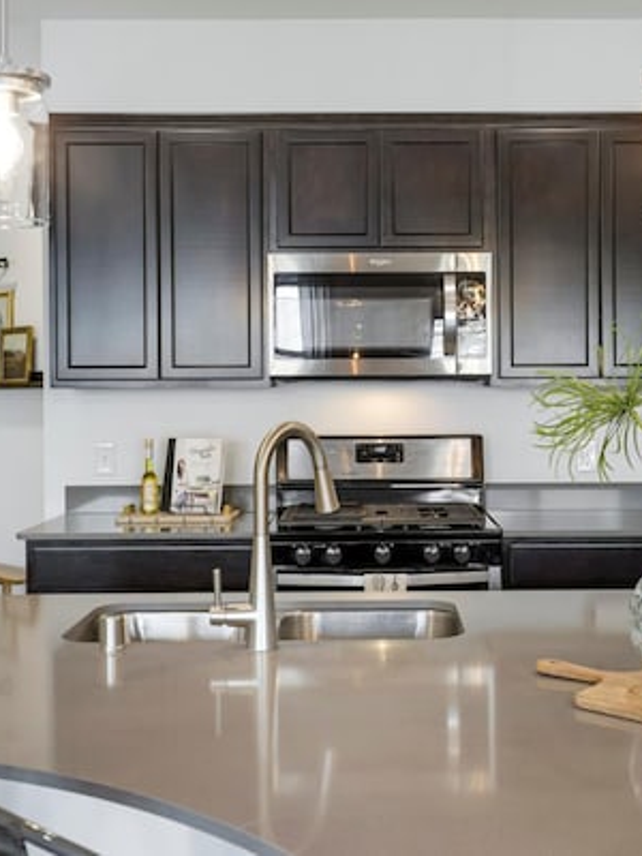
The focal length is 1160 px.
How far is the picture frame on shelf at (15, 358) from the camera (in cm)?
621.1
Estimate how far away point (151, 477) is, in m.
4.152
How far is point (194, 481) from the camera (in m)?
4.207
